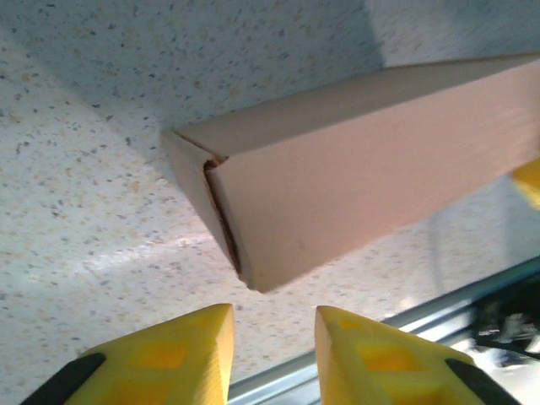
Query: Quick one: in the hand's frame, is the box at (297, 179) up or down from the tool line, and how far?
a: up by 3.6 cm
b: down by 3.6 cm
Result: a
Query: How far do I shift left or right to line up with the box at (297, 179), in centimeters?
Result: Right by 0.6 cm
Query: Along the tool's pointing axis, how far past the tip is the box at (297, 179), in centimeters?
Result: 1.9 cm
